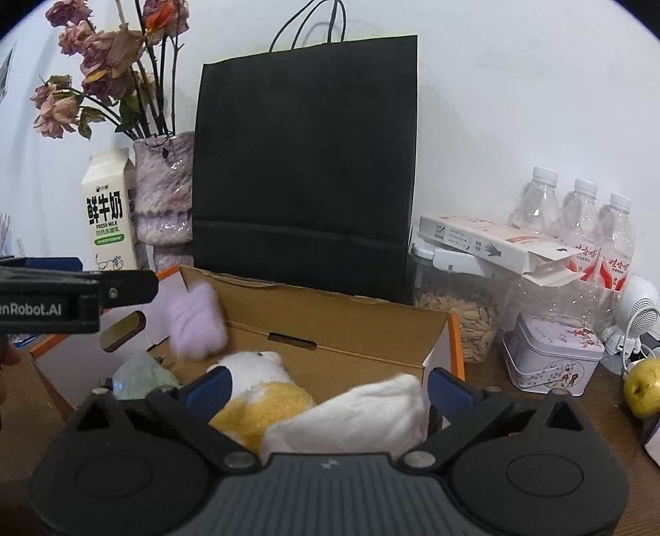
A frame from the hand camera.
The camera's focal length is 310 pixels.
which of the spot at <136, 223> and the spot at <483, 265> does the camera see from farther away
spot at <136, 223>

How far is the spot at <483, 265> from the spot at <136, 223>? [inches] Number only.
17.1

Estimate depth: the spot at <182, 159>. [inches] Number only.
12.6

What distance is there between the spot at <267, 317> and the spot at <383, 233>? [inches] Number only.
6.3

How far away from the viewer does the spot at <267, 317> sit? [inches] Number only.
13.5

Can you tell if the spot at <352, 257> is more than 7.3 inches away from the camera? Reply YES or NO.
YES

